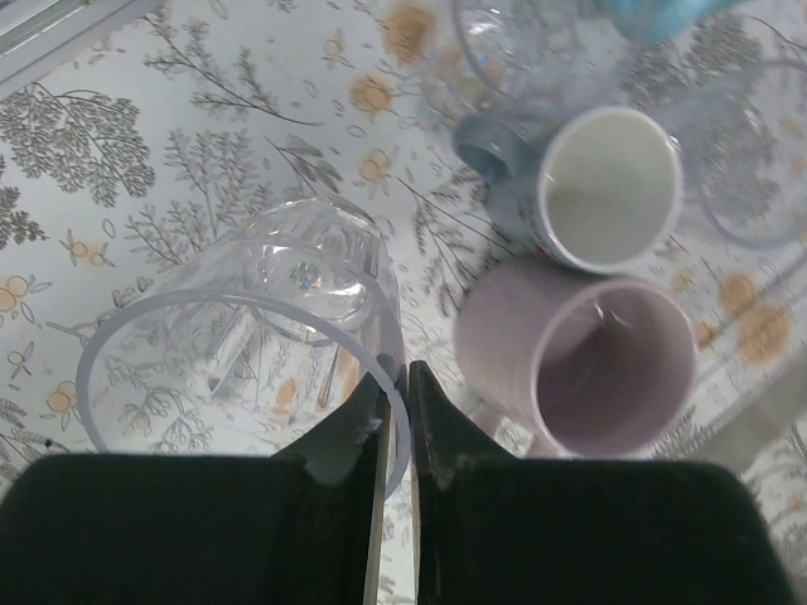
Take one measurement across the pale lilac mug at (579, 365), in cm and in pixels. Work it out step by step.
Real span ≈ 12.3 cm
Endpoints: (455, 339), (689, 389)
Span in pixels = √((689 − 455)² + (389 − 339)²) = 239 px
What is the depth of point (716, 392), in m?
0.352
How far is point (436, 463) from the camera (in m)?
0.072
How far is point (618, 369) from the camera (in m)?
0.287
